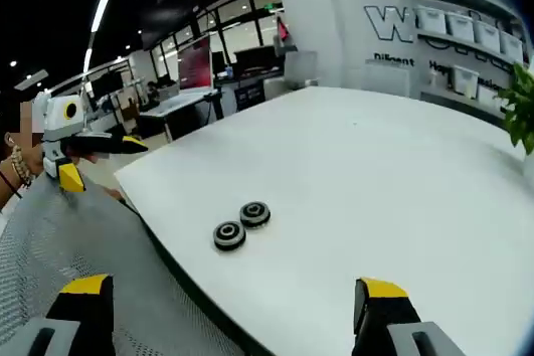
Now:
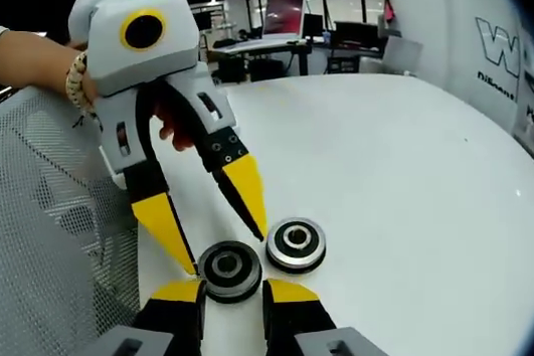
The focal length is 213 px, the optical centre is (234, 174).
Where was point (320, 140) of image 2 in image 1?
[245, 165]
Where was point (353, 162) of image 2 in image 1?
[269, 171]
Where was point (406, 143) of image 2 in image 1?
[304, 146]
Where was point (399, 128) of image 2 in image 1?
[298, 137]
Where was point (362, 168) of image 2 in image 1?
[275, 172]
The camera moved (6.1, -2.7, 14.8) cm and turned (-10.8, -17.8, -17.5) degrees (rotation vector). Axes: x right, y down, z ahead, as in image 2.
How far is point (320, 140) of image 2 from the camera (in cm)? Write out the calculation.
Same point in image 1: (245, 165)
Lens distortion: too large to triangulate
Depth ≈ 27.4 cm
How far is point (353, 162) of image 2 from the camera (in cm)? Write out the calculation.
Same point in image 1: (269, 171)
Lens distortion: too large to triangulate
Depth ≈ 22.8 cm
